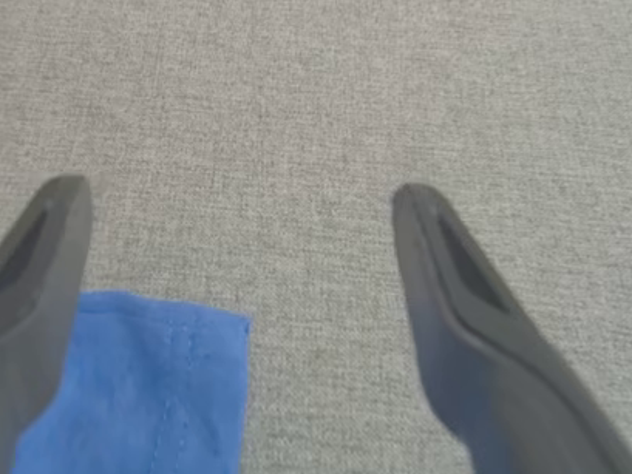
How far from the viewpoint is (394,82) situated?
0.764 feet

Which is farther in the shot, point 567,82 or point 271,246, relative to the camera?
point 567,82

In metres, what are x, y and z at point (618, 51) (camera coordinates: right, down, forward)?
(0.096, -0.059, 0.250)

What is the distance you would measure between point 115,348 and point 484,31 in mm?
154

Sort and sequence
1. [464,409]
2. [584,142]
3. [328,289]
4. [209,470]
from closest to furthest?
[464,409], [209,470], [328,289], [584,142]

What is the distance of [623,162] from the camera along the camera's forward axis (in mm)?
226

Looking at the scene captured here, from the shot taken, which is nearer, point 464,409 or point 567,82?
point 464,409

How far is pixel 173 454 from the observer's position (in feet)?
0.554

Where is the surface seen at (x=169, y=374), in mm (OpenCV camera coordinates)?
(-33, 31, 176)

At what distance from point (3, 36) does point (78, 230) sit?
15.8 cm

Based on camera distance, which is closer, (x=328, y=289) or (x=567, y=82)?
(x=328, y=289)

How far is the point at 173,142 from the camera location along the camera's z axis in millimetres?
211

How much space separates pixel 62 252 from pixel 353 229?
0.120 m

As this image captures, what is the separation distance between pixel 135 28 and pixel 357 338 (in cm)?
12.0

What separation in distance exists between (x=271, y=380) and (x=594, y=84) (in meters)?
0.137

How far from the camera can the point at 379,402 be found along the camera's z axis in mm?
183

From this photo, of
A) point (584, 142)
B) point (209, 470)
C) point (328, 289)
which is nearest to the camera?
point (209, 470)

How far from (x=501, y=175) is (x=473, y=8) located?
0.069 metres

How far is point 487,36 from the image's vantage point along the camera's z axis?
9.76 inches

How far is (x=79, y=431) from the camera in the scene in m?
0.167

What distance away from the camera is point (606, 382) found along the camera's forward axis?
0.192m

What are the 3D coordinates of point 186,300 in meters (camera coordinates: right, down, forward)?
(-0.031, 0.015, 0.188)

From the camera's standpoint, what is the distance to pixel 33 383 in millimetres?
83
